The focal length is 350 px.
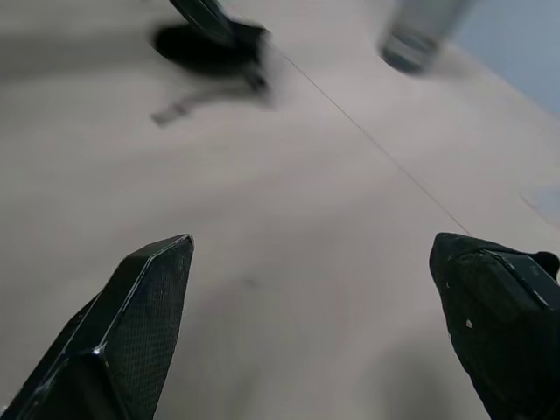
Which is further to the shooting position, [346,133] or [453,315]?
[346,133]

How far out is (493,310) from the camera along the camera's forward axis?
0.222 feet

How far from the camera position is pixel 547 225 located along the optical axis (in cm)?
35.1

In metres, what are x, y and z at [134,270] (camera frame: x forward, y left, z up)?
(0.070, 0.029, -0.012)

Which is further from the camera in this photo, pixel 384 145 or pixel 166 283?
pixel 384 145

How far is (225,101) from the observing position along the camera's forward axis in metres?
0.33

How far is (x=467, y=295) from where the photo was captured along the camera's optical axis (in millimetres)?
76

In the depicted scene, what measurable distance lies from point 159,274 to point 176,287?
0.037ft

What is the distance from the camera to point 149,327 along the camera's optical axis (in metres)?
0.07

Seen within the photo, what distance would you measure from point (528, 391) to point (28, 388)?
84 mm

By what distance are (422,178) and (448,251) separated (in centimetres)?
28.5

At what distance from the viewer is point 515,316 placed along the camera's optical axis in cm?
6.2

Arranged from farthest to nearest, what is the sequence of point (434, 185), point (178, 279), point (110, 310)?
point (434, 185) → point (178, 279) → point (110, 310)

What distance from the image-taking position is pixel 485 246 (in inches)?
3.12

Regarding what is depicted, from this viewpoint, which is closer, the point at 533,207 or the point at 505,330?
the point at 505,330

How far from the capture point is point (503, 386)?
67 millimetres

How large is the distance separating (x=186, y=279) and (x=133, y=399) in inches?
1.50

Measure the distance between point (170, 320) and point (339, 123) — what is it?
327 mm

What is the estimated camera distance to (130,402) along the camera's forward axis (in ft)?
0.20

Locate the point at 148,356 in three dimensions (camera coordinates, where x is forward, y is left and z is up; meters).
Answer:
(0.068, 0.025, -0.029)

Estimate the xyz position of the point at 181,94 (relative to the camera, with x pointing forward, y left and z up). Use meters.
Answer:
(0.320, 0.087, 0.107)

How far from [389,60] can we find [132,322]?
1.751 feet

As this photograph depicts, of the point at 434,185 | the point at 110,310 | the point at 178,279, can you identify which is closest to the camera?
the point at 110,310
